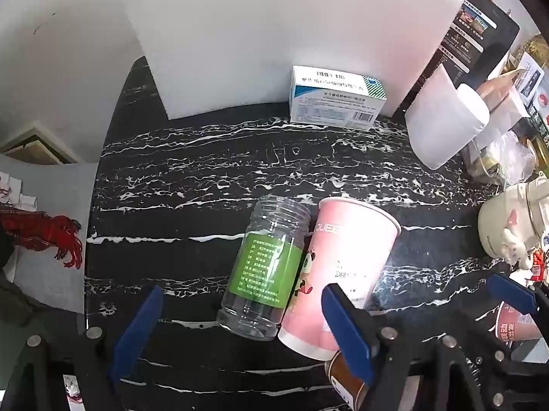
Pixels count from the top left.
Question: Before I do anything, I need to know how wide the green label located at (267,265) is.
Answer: 5.5cm

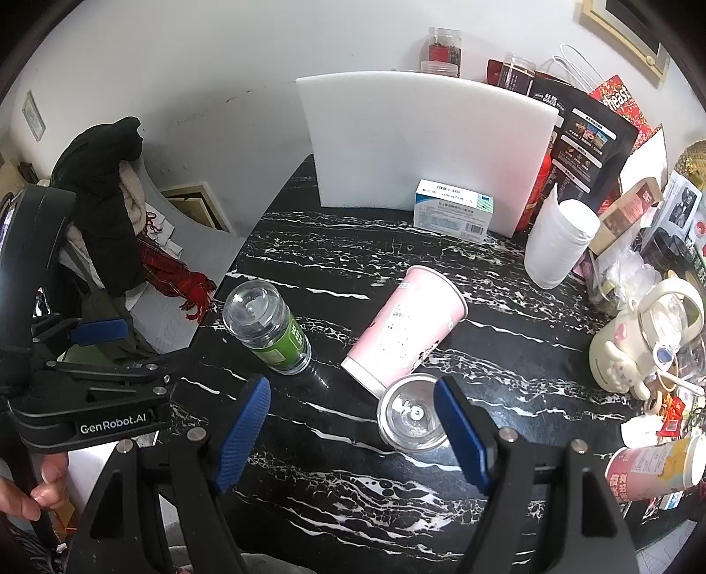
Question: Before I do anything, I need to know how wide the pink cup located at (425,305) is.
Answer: 7.0cm

